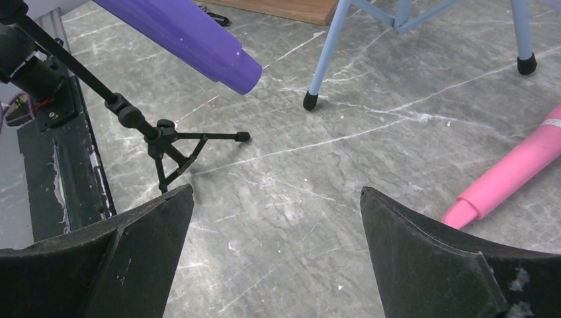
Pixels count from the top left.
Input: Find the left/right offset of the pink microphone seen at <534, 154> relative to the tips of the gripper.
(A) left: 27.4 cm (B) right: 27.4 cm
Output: (B) right: 27.4 cm
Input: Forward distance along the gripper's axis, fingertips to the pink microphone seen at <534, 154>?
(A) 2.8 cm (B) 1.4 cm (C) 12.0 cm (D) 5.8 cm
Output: (C) 12.0 cm
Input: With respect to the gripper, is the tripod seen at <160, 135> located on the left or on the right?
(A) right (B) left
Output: (B) left
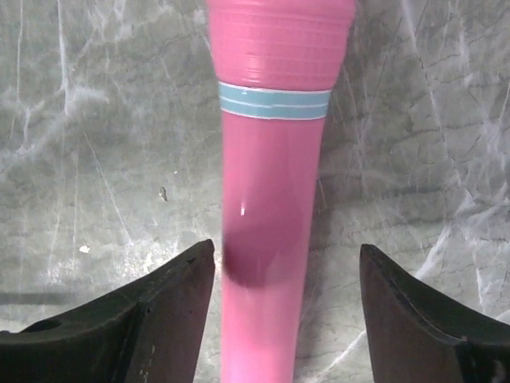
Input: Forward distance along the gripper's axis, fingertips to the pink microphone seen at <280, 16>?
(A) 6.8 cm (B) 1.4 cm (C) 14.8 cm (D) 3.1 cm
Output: (D) 3.1 cm
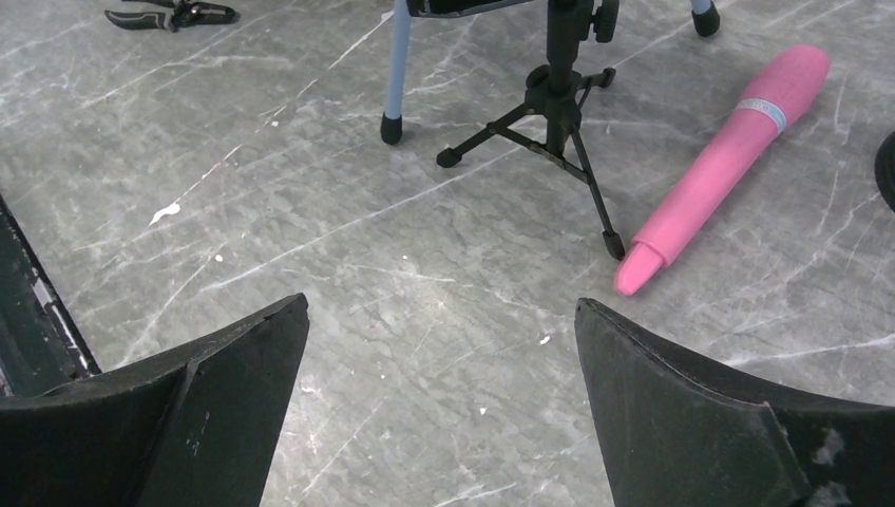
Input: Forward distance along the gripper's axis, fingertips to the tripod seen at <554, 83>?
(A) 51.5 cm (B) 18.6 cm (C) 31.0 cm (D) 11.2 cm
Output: (B) 18.6 cm
